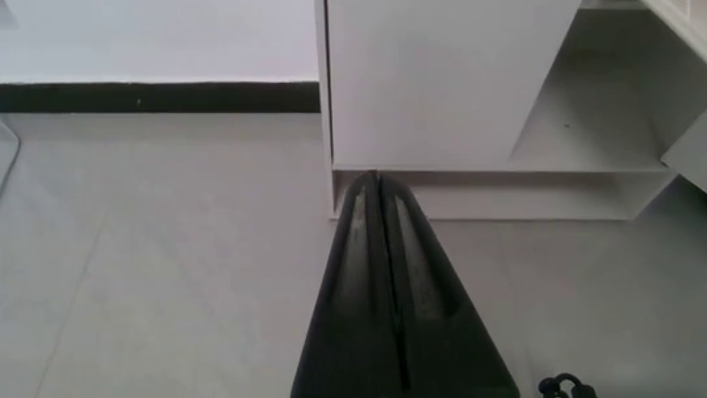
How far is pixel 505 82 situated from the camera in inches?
20.45

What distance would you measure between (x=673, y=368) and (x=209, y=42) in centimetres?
92.0

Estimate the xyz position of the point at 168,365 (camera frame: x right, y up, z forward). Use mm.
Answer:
(-268, -242, 608)

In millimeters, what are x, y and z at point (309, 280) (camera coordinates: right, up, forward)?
(-72, -132, 692)

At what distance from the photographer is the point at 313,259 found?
716 millimetres

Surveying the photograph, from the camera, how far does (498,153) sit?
24.33 inches

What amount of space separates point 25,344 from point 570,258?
0.87 meters

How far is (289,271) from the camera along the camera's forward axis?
27.60 inches

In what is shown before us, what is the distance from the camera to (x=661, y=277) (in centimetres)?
71.6

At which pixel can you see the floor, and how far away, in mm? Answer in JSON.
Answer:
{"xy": [121, 252], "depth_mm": 711}

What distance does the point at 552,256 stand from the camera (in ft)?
2.40

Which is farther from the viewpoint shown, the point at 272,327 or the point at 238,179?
the point at 238,179

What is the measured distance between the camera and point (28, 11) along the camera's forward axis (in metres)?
0.73

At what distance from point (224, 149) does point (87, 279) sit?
1.090 feet

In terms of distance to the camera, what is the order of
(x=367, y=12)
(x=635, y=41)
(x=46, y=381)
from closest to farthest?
(x=367, y=12) < (x=46, y=381) < (x=635, y=41)

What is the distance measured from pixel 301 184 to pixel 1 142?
2.024ft

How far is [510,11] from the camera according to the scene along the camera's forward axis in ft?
1.47

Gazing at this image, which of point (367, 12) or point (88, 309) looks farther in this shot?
point (88, 309)
